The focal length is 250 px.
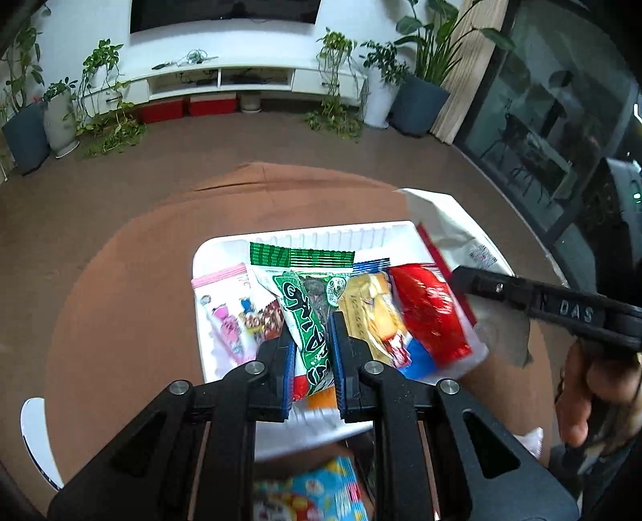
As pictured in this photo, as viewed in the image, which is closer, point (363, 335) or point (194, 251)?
point (363, 335)

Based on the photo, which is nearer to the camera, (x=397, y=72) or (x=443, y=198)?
(x=443, y=198)

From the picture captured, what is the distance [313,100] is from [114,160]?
5.141ft

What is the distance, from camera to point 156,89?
3.863 ft

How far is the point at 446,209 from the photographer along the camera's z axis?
18.2 centimetres

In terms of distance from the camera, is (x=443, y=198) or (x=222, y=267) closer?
(x=443, y=198)

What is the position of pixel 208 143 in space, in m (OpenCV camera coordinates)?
(-0.637, -0.687, 1.273)

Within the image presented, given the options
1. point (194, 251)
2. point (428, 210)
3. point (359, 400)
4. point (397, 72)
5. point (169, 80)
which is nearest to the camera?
point (359, 400)

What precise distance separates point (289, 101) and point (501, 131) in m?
2.28

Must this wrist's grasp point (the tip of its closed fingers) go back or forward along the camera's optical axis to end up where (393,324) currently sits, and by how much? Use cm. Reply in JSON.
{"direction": "forward", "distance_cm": 9.5}

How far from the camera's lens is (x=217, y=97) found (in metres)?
1.40

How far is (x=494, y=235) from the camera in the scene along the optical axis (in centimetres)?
141.1

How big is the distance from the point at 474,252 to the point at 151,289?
0.32 m

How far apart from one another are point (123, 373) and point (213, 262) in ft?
0.51

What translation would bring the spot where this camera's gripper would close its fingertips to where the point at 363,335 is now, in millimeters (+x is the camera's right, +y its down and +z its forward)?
(46, 38, 85)

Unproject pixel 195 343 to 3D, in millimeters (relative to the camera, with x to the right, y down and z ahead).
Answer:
(-116, 85, 210)

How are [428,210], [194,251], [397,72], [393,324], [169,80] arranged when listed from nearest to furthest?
[428,210] → [393,324] → [194,251] → [169,80] → [397,72]

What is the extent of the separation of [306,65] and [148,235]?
5.622 ft

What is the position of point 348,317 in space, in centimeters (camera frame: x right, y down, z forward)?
(3.3, 5.8, 22.8)

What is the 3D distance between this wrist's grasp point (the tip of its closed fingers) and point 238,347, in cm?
9.0

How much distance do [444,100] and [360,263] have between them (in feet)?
7.80

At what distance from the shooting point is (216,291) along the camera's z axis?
0.685 ft

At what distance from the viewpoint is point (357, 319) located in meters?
0.22

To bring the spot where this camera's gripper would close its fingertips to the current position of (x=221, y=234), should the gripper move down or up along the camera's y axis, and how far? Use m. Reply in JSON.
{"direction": "up", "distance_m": 0.063}

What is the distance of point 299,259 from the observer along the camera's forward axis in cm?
12.0

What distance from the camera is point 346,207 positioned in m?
0.37

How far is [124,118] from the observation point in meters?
1.07
